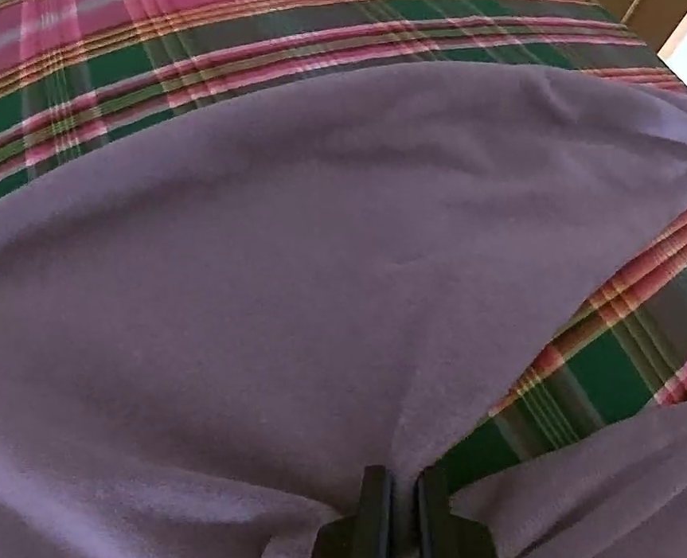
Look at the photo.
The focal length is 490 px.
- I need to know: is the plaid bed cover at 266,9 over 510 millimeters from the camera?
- no
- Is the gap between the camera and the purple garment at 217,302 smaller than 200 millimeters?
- yes
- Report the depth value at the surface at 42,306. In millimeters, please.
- 150 millimeters
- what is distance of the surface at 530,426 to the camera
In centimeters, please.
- 16.1 centimeters
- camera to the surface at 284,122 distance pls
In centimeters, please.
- 19.0 centimeters
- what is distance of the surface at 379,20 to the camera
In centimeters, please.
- 29.3 centimeters
